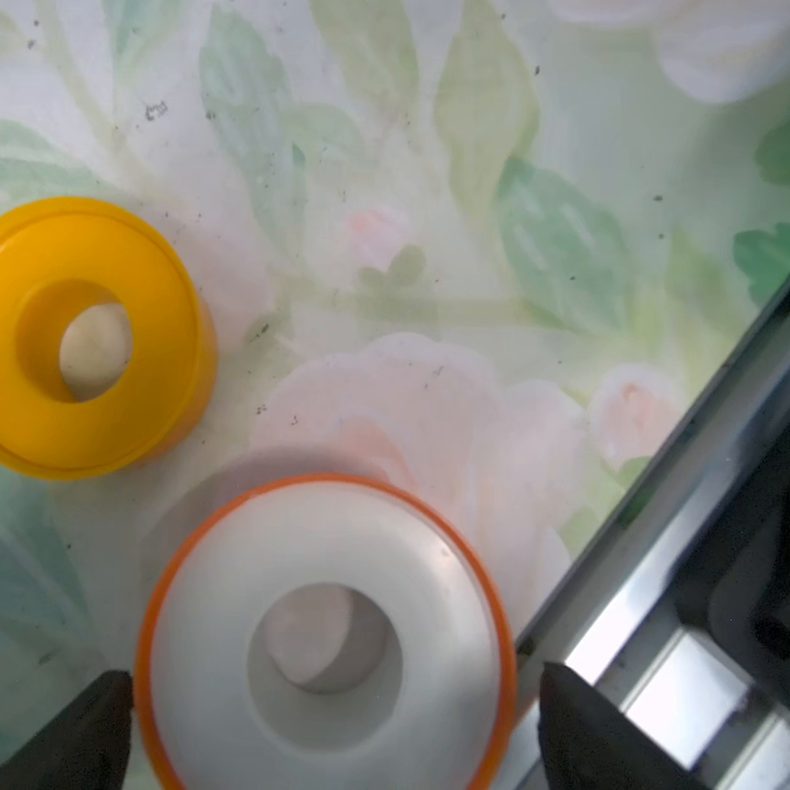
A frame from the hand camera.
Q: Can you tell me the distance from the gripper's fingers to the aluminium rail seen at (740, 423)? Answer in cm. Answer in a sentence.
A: The aluminium rail seen at (740, 423) lies roughly 11.6 cm from the fingertips.
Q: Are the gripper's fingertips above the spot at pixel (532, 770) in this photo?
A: Yes.
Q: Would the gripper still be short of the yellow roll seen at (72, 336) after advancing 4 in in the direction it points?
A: no
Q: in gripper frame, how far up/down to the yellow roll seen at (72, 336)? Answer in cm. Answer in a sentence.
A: The up/down move of the end effector in its own frame that lines it up with the yellow roll seen at (72, 336) is 5.6 cm up.
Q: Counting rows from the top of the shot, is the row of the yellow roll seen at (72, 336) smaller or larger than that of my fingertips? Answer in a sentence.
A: The row number is smaller for the yellow roll seen at (72, 336).
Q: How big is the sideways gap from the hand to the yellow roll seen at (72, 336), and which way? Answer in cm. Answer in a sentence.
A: With respect to the gripper tips, the lateral displacement of the yellow roll seen at (72, 336) is 6.5 cm left.
